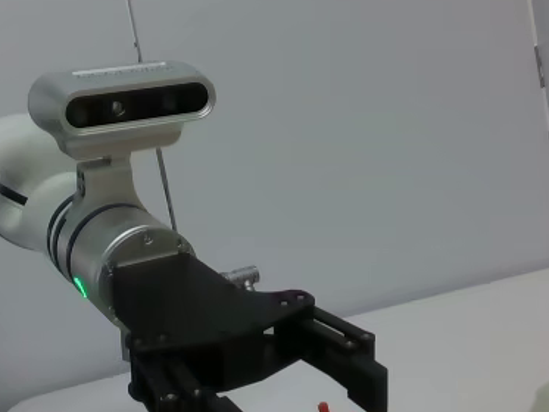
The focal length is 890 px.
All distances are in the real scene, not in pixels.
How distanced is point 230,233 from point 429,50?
270 millimetres

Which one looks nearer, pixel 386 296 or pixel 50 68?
pixel 50 68

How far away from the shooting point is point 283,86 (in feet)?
2.833

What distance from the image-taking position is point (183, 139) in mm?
845

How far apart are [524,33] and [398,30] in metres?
0.136

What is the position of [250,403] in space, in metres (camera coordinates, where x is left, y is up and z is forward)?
(0.019, -0.158, 0.721)

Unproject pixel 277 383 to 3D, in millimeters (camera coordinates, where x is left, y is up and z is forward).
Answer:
(-2, -149, 757)

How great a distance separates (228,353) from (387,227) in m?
0.550

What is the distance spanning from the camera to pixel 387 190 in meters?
0.909

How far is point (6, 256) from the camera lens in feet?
2.684

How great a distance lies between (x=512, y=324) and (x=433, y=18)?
30.8cm

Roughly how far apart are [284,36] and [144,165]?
184mm

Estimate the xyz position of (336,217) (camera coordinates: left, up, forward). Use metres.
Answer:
(-0.062, -0.011, 0.898)

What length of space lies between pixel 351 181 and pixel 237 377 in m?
0.526

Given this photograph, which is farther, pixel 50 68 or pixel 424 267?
pixel 424 267

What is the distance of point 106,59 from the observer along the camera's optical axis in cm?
81.4

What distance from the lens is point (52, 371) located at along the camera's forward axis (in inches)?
33.14

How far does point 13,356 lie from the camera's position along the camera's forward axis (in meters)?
0.830

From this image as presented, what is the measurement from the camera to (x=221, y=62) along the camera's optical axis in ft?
2.768

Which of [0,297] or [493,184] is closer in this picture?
[0,297]

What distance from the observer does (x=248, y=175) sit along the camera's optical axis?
86.8cm
